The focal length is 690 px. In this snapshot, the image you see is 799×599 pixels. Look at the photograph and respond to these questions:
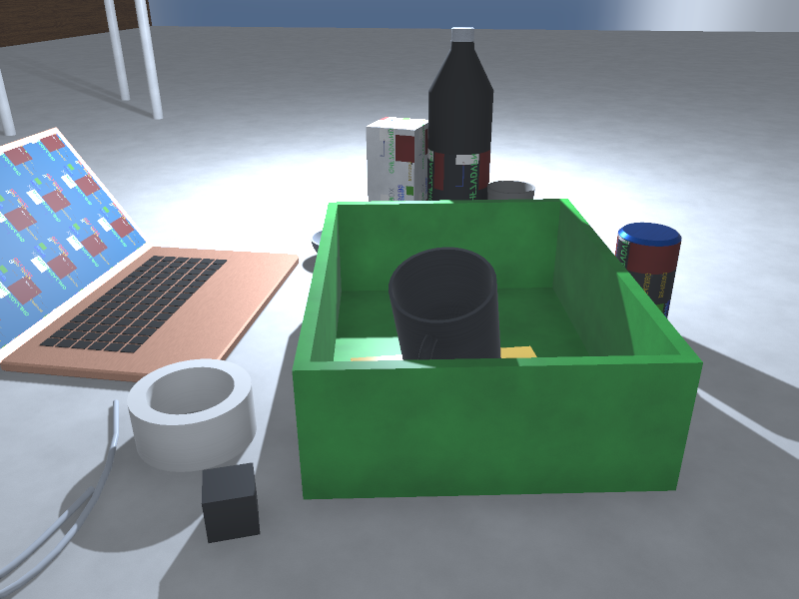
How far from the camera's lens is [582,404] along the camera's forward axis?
0.518 meters

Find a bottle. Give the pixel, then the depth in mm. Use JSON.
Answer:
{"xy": [459, 124], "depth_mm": 910}

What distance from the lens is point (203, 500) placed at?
495mm

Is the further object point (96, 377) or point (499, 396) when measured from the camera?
point (96, 377)

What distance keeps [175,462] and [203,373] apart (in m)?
0.096

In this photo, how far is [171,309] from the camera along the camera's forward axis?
0.829 m

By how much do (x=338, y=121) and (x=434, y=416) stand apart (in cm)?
152.9

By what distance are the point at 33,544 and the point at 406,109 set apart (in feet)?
5.799

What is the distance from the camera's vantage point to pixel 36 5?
13.419 ft

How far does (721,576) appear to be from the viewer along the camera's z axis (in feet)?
1.568

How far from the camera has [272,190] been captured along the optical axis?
4.340 feet

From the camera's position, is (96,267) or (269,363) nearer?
(269,363)

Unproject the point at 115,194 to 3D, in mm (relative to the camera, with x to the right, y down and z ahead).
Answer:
(-538, -199, 1306)

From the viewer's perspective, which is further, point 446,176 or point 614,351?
point 446,176

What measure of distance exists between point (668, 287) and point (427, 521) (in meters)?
0.396

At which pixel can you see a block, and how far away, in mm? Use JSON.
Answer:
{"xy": [230, 502], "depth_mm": 498}

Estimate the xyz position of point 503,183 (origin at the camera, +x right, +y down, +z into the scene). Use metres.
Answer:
(0.148, -0.164, 0.975)

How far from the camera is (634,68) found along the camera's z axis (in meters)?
2.881

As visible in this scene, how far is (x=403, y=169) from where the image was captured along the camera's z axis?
952 millimetres
